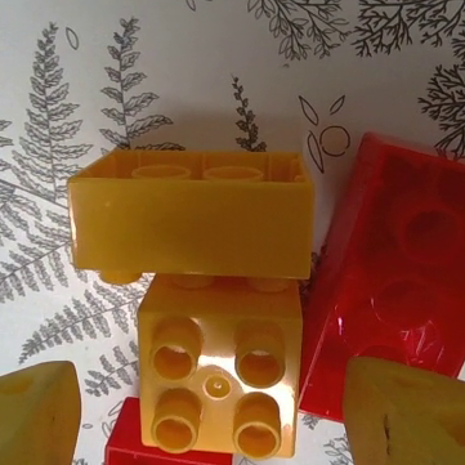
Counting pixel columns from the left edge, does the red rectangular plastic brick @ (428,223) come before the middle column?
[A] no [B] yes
A

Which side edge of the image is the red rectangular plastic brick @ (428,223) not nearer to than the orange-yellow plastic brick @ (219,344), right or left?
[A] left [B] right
A

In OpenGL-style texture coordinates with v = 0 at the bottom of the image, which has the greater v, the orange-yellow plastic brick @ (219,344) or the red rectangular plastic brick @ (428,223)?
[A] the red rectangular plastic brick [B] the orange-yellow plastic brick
A

